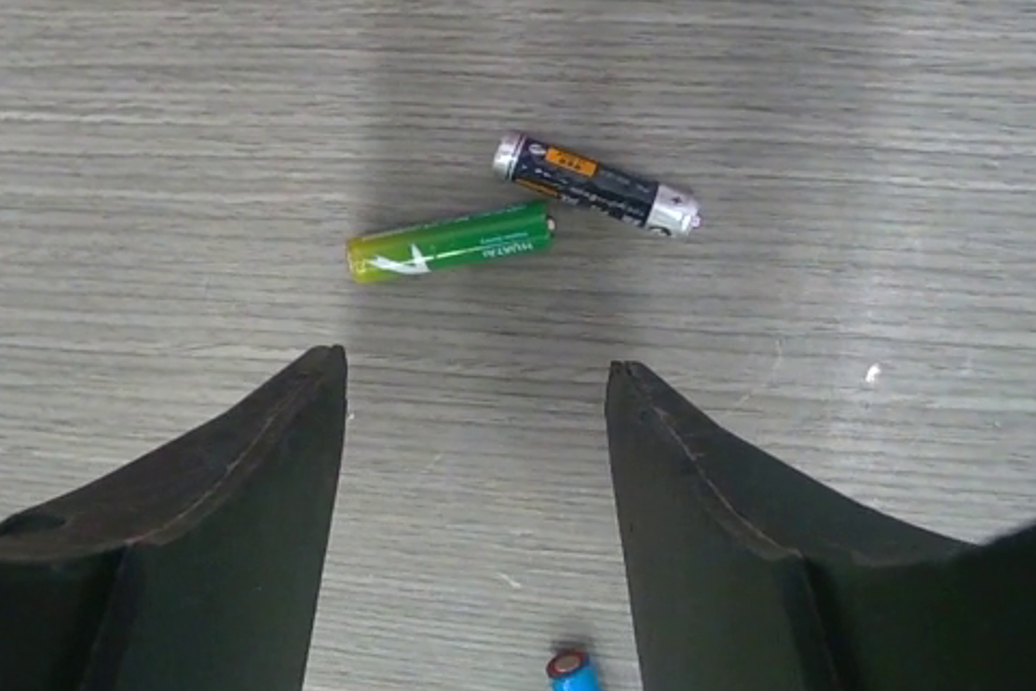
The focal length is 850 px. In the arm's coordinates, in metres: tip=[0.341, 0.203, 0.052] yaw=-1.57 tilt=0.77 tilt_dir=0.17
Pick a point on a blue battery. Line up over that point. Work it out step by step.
Blue battery: at (575, 681)
Where the gripper would land: (501, 336)
Offset right in the picture ≈ 0.017 m
Offset up in the picture ≈ -0.075 m
Picture right, in the arm's axes = (cos(yaw), sin(yaw)) = (cos(-1.57), sin(-1.57)) = (0.001, -1.000)
Picture up, in the arm's axes = (-sin(yaw), cos(yaw)) = (1.000, 0.001)
Move = offset right · picture right + offset up · picture up = 0.017 · (0.001, -1.000) + (-0.075) · (1.000, 0.001) = (-0.075, -0.017) m
Goal = tip + move = (0.341, 0.203) + (-0.075, -0.017) = (0.266, 0.186) m
Distance to move = √((-0.075)² + (-0.017)²) = 0.077 m
Already lined up (within 0.02 m)? 0.077 ≥ 0.02, so no
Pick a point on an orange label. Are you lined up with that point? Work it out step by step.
Orange label: at (560, 158)
Where the gripper would land: (501, 336)
Offset right in the picture ≈ 0.012 m
Offset up in the picture ≈ 0.038 m
Picture right, in the arm's axes = (cos(yaw), sin(yaw)) = (cos(-1.57), sin(-1.57)) = (0.001, -1.000)
Picture up, in the arm's axes = (-sin(yaw), cos(yaw)) = (1.000, 0.001)
Move = offset right · picture right + offset up · picture up = 0.012 · (0.001, -1.000) + 0.038 · (1.000, 0.001) = (0.038, -0.012) m
Goal = tip + move = (0.341, 0.203) + (0.038, -0.012) = (0.379, 0.191) m
Distance to move = √(0.038² + (-0.012)²) = 0.040 m
Lined up (within 0.02 m)? 0.040 ≥ 0.02, so no
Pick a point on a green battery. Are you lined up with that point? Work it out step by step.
Green battery: at (516, 229)
Where the gripper would land: (501, 336)
Offset right in the picture ≈ 0.004 m
Offset up in the picture ≈ 0.024 m
Picture right, in the arm's axes = (cos(yaw), sin(yaw)) = (cos(-1.57), sin(-1.57)) = (0.001, -1.000)
Picture up, in the arm's axes = (-sin(yaw), cos(yaw)) = (1.000, 0.001)
Move = offset right · picture right + offset up · picture up = 0.004 · (0.001, -1.000) + 0.024 · (1.000, 0.001) = (0.024, -0.004) m
Goal = tip + move = (0.341, 0.203) + (0.024, -0.004) = (0.365, 0.199) m
Distance to move = √(0.024² + (-0.004)²) = 0.024 m
Lined up (within 0.02 m)? 0.024 ≥ 0.02, so no
